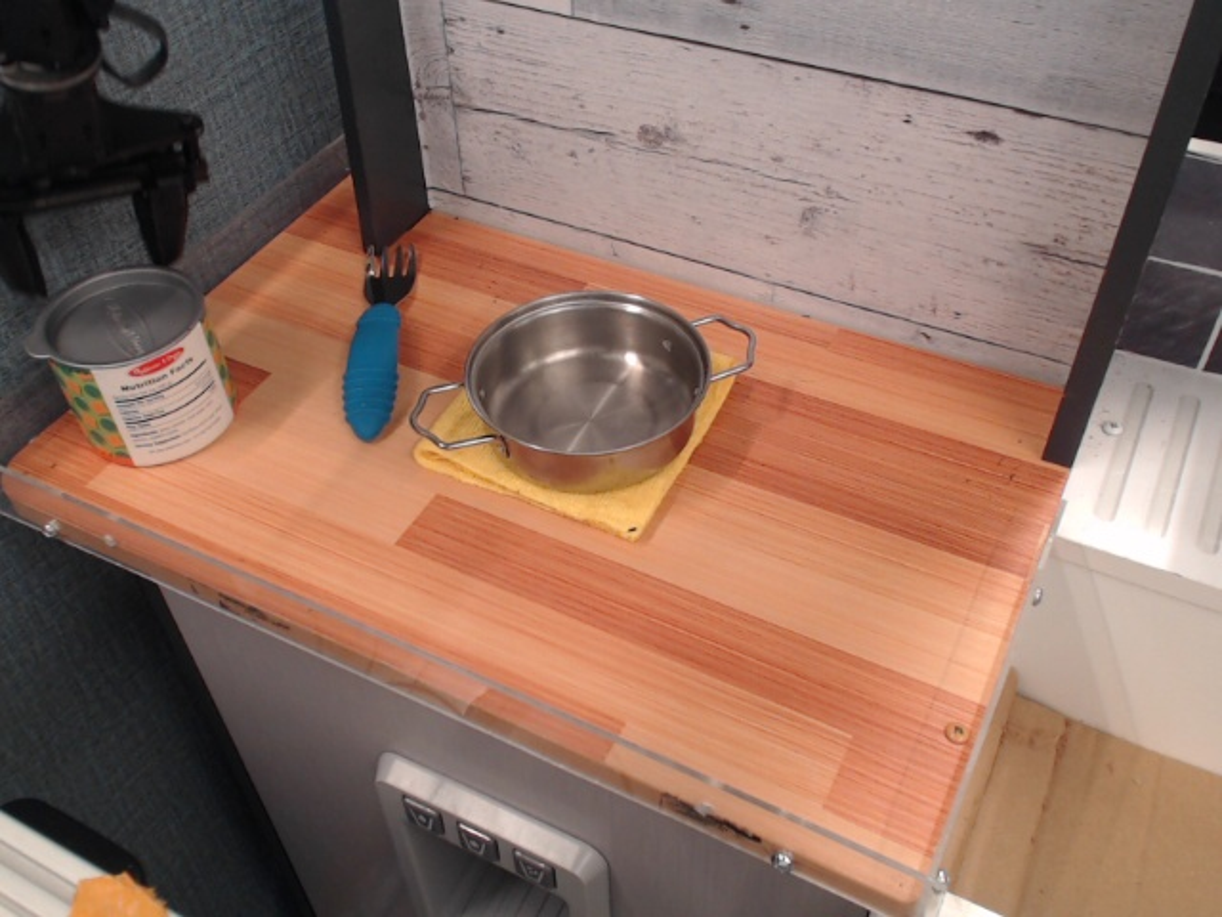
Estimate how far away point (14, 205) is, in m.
0.45
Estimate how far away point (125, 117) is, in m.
0.45
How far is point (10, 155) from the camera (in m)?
0.43
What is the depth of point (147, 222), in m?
0.49
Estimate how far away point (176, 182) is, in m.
0.46
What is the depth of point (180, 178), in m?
0.46
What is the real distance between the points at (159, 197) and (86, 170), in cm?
3.2
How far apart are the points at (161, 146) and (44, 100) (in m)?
0.06
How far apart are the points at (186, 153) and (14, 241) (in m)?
0.07
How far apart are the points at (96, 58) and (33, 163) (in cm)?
5.0
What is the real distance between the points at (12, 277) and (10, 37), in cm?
11.1
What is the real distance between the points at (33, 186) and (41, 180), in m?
0.004
